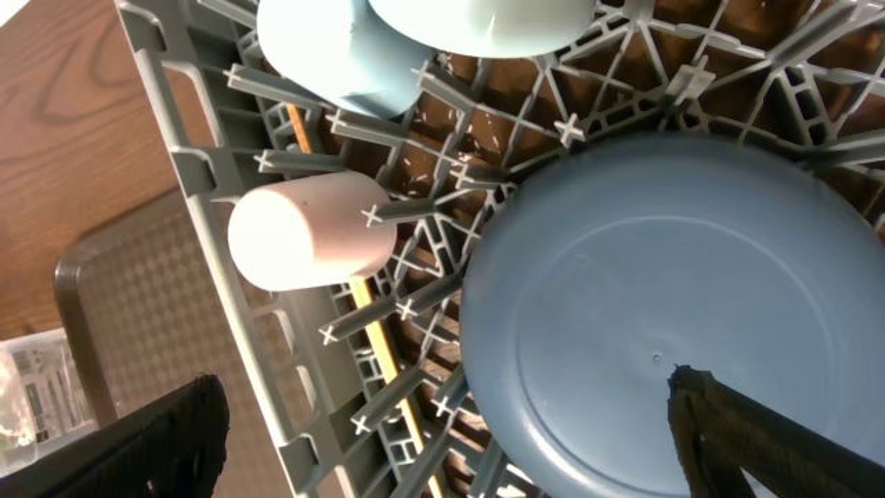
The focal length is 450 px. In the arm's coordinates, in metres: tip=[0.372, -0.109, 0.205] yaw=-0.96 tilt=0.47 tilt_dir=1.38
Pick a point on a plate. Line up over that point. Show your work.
Plate: pixel (650, 318)
Spot straight below the gripper: (525, 302)
Gap right in the picture ≈ 0.052 m
Gap up in the picture ≈ -0.003 m
Picture right, in the arm's axes = (cos(yaw), sin(yaw)) = (cos(-0.96), sin(-0.96)) = (0.574, -0.819)
Picture up, in the arm's axes = (-sin(yaw), cos(yaw)) = (0.819, 0.574)
Move = gap right · picture right + gap up · picture up = 0.052 · (0.574, -0.819) + (-0.003) · (0.819, 0.574) = (0.027, -0.044) m
Target = tip + move = (0.372, -0.109) + (0.027, -0.044) = (0.399, -0.153) m
Distance to move = √(0.027² + (-0.044)²) = 0.052 m
Already lined up (within 0.02 m)? 0.052 ≥ 0.02, so no
